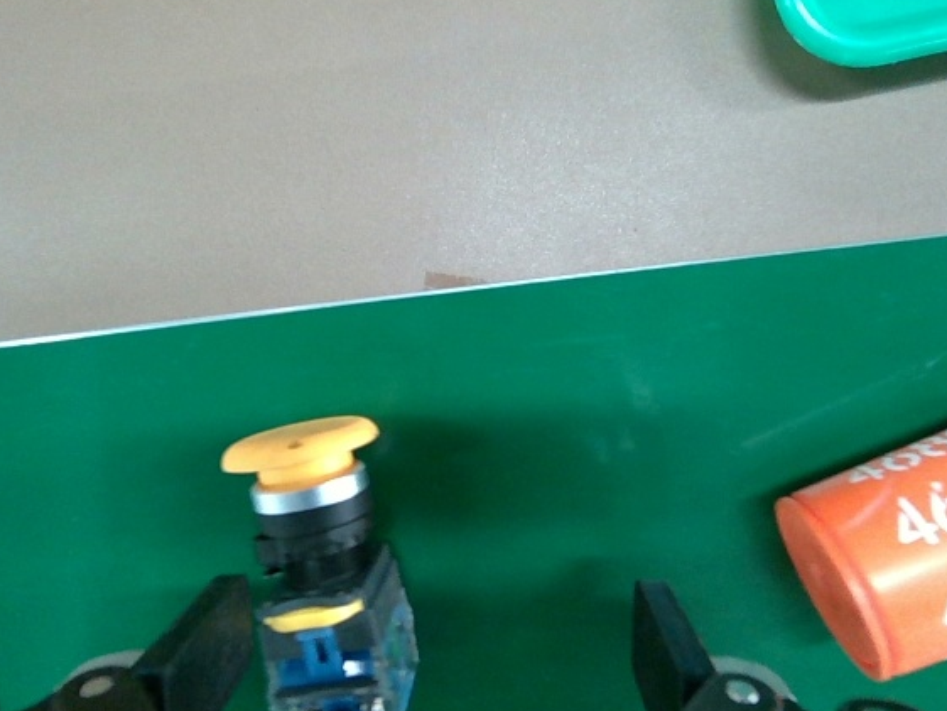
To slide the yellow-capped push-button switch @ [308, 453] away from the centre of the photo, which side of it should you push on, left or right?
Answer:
right
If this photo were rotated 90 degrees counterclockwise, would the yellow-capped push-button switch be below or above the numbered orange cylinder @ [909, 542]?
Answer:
below
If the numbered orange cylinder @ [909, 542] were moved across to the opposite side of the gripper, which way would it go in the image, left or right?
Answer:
left
